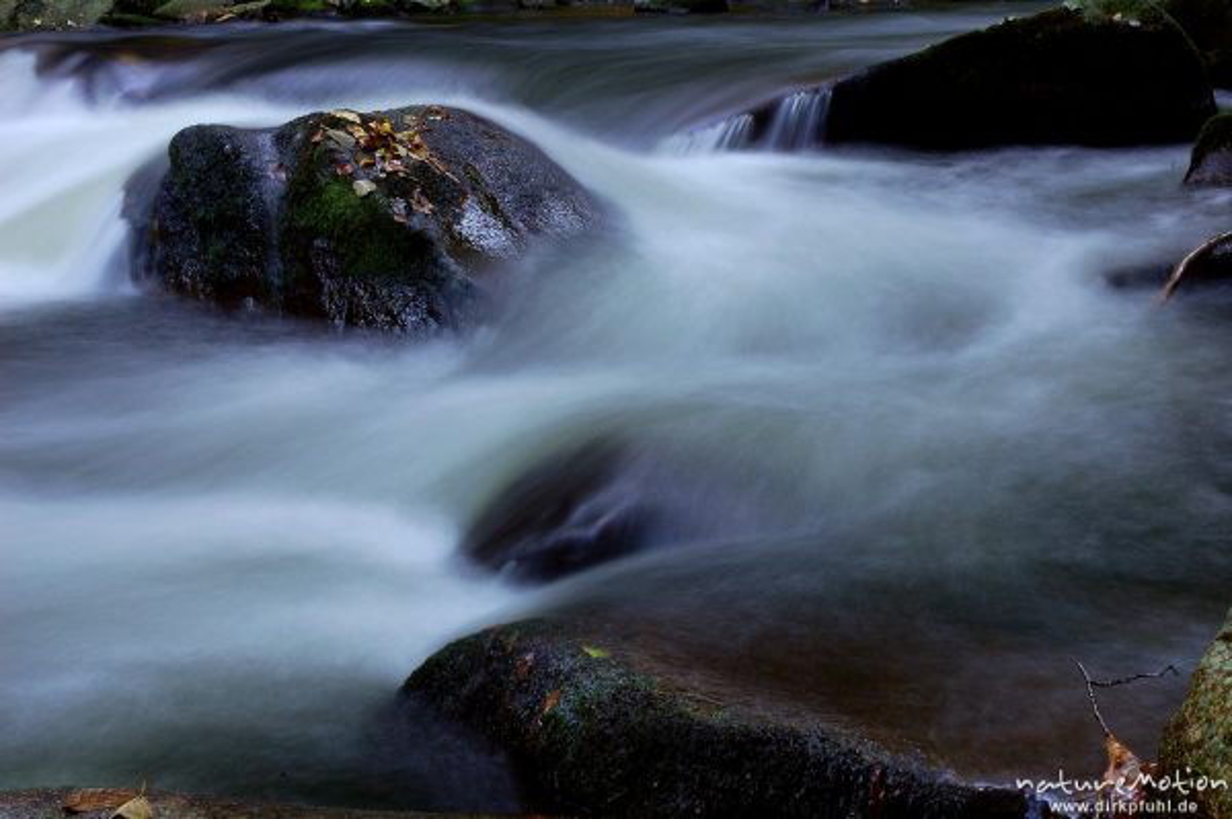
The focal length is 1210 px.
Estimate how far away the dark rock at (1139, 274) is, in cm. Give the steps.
Opposite edges: (1103, 277), (1173, 271)
Actual size ≈ 38.2 cm
Size in the image = √((1173 − 1103)² + (277 − 271)²) = 70 px
Depth = focal length × actual size / size in the image = 1210 × 38.2 / 70 = 660.3 cm
